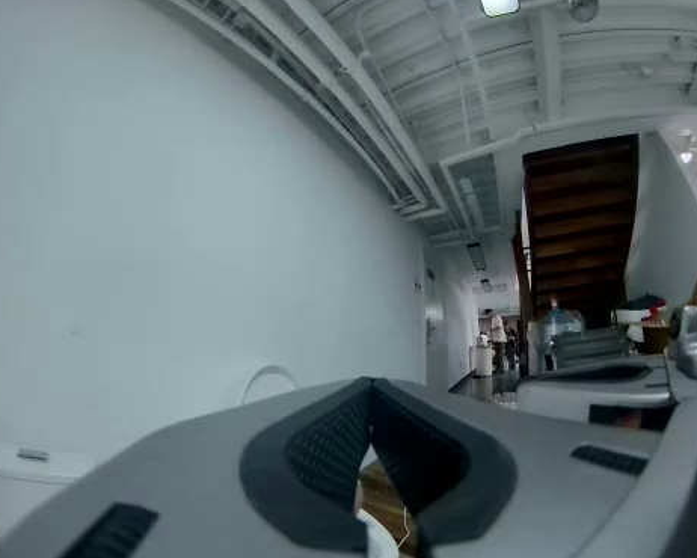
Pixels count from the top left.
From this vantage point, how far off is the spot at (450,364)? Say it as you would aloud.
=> Three hundred forty centimetres.
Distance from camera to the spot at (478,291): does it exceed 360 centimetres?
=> Yes.
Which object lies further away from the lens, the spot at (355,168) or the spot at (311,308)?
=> The spot at (355,168).
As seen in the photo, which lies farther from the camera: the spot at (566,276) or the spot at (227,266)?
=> The spot at (566,276).
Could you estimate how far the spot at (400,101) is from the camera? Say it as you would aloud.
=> One hundred forty-five centimetres.
